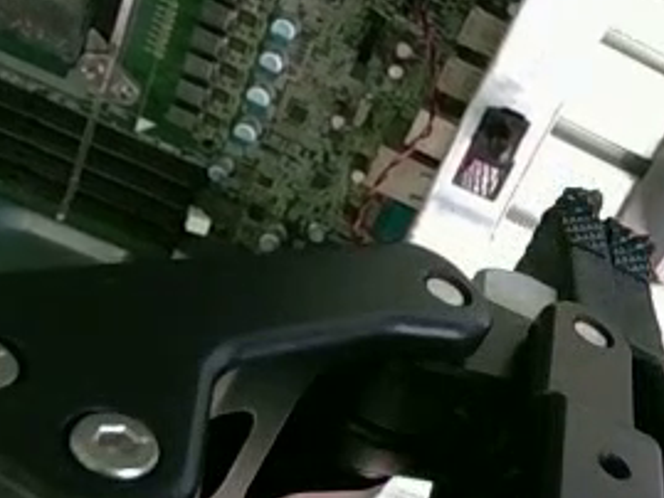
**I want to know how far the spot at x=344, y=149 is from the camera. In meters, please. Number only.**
0.369

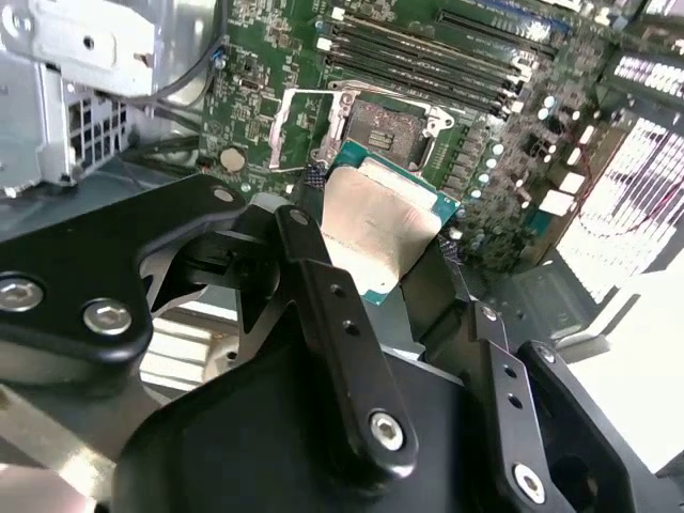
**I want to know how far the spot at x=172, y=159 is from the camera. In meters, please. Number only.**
0.377

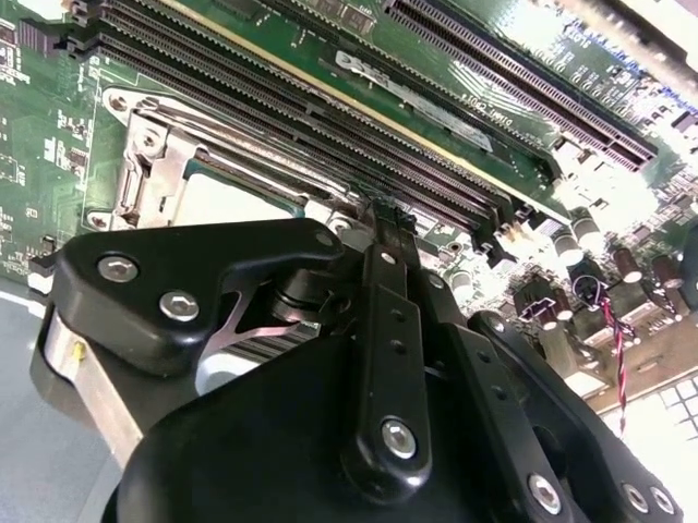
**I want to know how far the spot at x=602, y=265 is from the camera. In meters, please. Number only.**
0.166

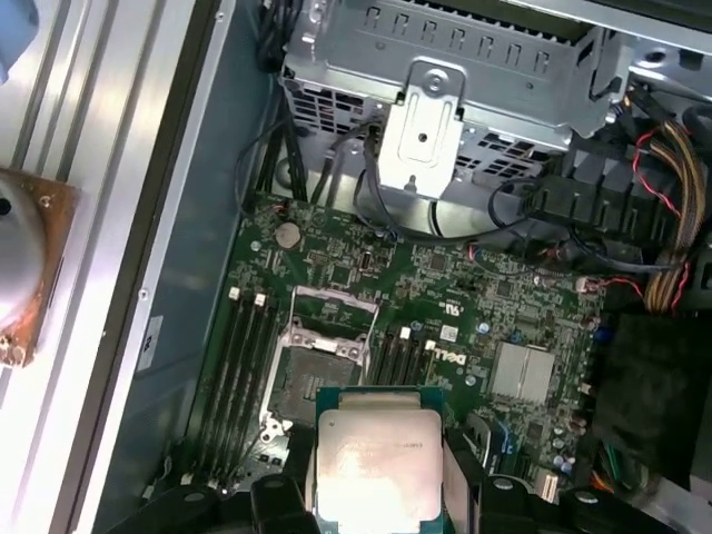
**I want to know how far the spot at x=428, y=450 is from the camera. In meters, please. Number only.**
0.150

